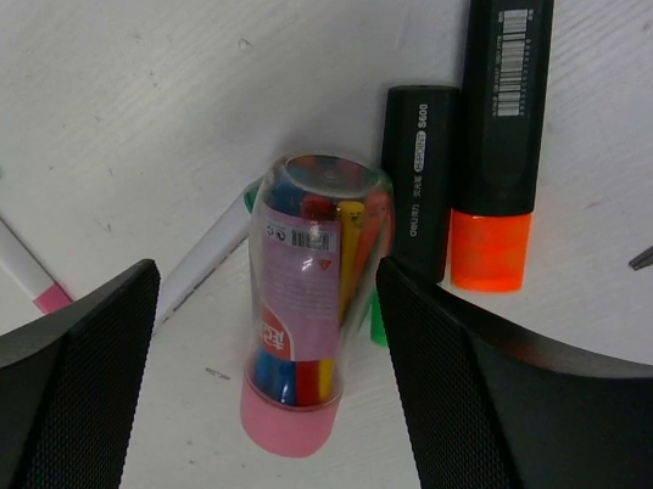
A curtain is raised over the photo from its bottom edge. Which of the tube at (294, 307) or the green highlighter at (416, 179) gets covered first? The tube.
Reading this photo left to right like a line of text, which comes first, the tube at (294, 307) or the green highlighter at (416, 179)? The tube.
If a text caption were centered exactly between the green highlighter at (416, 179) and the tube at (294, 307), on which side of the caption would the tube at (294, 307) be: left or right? Left.
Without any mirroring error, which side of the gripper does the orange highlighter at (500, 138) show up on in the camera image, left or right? Right.
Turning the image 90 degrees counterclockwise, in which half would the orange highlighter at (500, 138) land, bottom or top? Top.
